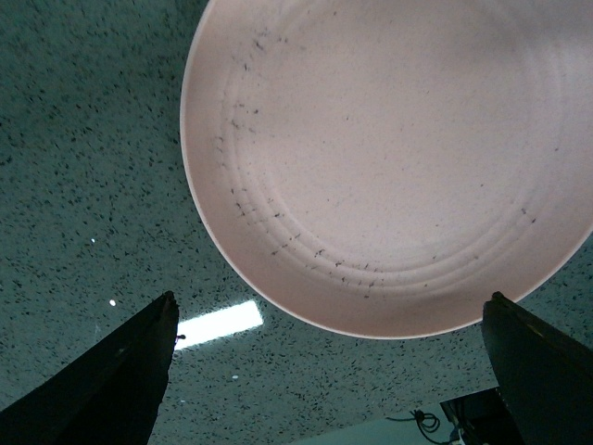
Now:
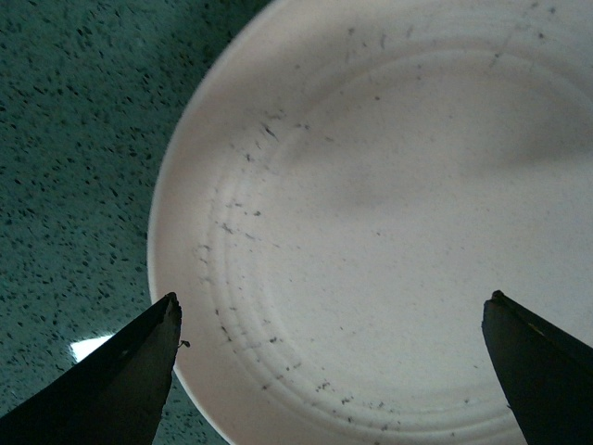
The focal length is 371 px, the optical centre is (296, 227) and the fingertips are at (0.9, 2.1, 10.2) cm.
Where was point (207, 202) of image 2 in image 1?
[218, 102]
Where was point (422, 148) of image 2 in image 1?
[372, 48]
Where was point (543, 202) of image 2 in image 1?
[469, 83]
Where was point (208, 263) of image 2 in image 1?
[223, 152]
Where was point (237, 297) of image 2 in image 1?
[246, 180]
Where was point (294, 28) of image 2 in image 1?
out of view
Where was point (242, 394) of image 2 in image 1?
[257, 257]
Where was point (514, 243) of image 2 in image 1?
[452, 117]
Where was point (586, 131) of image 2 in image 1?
[494, 24]
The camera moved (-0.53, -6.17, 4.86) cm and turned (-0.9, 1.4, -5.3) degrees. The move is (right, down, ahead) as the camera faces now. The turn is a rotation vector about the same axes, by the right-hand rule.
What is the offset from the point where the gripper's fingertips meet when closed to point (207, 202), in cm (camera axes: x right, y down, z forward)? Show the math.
In image 1: (218, 102)
Lens distortion: small
Corrected for the turn = (218, 102) rotated by (0.9, -1.4, 5.3) degrees = (220, 88)
Disparity in y = 88 - 202 = -114 px
Pixels from centre = 88 - 227 = -139 px
Depth = (focal length * move down - pixels from centre * move ahead) / disparity = (371 * (-6.17) - (-139) * 4.86) / (-114) = (-2289.07 - (-675.54)) / (-114) = -1613.53 / (-114) = 14.2 cm
Right of the camera = (x - centre x) * depth / focal length = (207 - 296) * 14.2 / 371 = -3.4 cm
Down from the camera = (y - centre y) * depth / focal length = (202 - 227) * 14.2 / 371 = -1.0 cm
From the fingertips = (right, down, depth) - fingertips = (-3.4, -1.0, 14.2) - (0.9, 2.1, 10.2) = (-4.3, -3.1, 4.0) cm
Between the fingers? no
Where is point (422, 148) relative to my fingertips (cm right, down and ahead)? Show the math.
In image 1: (372, 48)
Lens distortion: small
Corrected for the turn = (372, 48) rotated by (0.9, -1.4, 5.3) degrees = (380, 49)
Disparity in y = 49 - 148 = -99 px
Pixels from centre = 49 - 227 = -178 px
Depth = (focal length * move down - pixels from centre * move ahead) / disparity = (371 * (-6.17) - (-178) * 4.86) / (-99) = (-2289.07 - (-865.08)) / (-99) = -1423.99 / (-99) = 14.4 cm
Right of the camera = (x - centre x) * depth / focal length = (422 - 296) * 14.4 / 371 = 4.9 cm
Down from the camera = (y - centre y) * depth / focal length = (148 - 227) * 14.4 / 371 = -3.1 cm
From the fingertips = (right, down, depth) - fingertips = (4.9, -3.1, 14.4) - (0.9, 2.1, 10.2) = (4.0, -5.2, 4.2) cm
Between the fingers? no
